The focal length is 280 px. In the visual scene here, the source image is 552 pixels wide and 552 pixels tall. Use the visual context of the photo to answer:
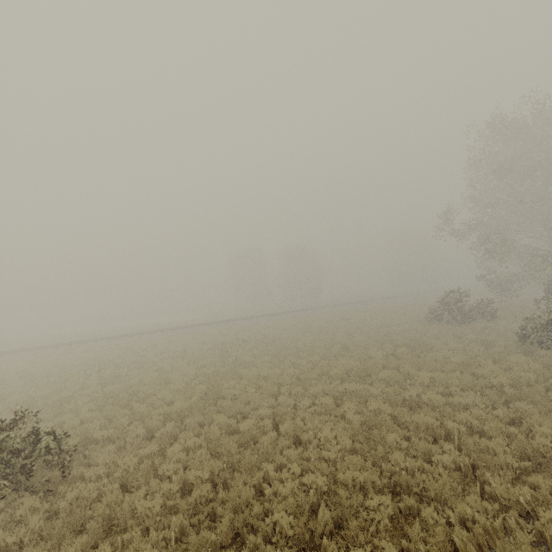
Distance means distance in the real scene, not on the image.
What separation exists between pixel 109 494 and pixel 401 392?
30.0ft

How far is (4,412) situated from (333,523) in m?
15.0

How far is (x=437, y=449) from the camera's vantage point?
688 cm

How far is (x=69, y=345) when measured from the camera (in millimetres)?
28078

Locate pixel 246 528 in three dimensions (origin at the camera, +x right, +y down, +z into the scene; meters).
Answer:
(-0.56, 4.77, 5.22)

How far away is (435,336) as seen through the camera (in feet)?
61.8

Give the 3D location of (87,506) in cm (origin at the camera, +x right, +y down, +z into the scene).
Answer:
(-446, 546, 653)

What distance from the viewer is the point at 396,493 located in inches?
242

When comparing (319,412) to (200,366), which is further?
(200,366)

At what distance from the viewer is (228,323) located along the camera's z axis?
34625 mm

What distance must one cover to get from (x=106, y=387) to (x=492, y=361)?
59.7ft

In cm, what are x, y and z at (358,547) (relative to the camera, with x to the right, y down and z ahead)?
(140, 461, 469)

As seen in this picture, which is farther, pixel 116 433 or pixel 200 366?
pixel 200 366

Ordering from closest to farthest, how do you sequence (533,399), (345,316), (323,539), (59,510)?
(323,539)
(59,510)
(533,399)
(345,316)

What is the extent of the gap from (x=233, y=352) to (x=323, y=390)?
26.7 ft

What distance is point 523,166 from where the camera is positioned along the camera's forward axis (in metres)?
22.5

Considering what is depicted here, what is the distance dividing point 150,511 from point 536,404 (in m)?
11.2

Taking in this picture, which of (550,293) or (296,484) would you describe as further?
(550,293)

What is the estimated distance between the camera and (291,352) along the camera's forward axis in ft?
61.3

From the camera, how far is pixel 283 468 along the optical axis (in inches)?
263

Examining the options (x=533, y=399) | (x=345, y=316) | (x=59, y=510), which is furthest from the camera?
(x=345, y=316)

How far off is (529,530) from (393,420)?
4613 mm

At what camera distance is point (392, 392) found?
32.4ft
